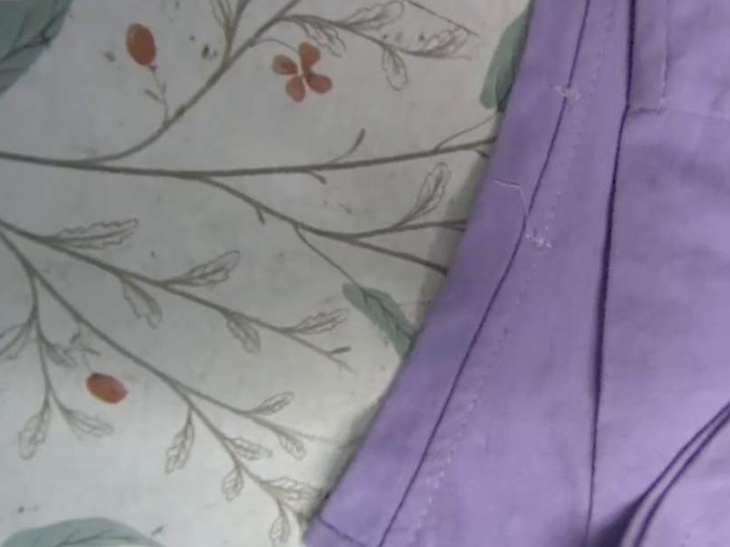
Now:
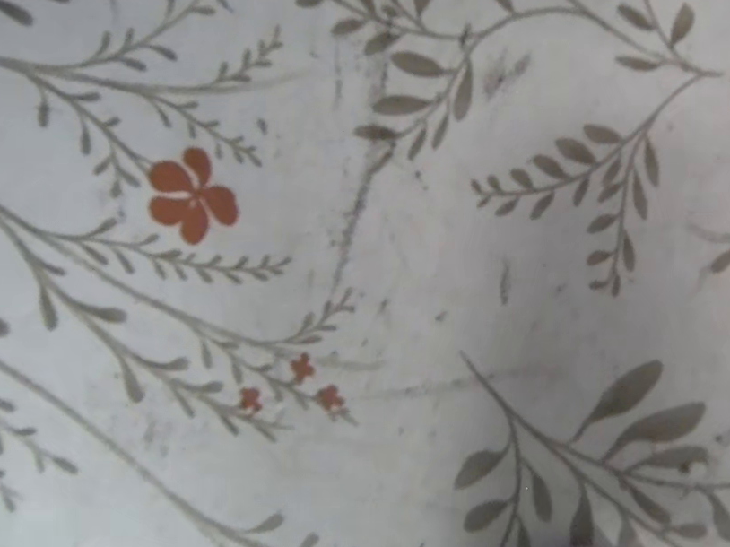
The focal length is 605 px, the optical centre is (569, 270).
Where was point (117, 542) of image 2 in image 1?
out of view
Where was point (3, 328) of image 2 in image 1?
out of view
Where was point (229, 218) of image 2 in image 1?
out of view
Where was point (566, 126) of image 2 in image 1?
out of view
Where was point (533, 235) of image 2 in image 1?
out of view
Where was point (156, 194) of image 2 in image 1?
out of view
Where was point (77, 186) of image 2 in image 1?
out of view
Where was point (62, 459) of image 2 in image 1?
out of view
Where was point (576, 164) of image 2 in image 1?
out of view
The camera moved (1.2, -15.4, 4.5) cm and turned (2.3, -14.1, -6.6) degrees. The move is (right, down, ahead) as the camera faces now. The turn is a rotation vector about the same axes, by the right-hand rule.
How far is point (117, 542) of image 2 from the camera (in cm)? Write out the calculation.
Same point in image 1: out of view, so can't triangulate
Depth by eye ≈ 10.3 cm
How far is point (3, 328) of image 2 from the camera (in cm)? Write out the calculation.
Same point in image 1: out of view, so can't triangulate
Depth by eye ≈ 10.2 cm
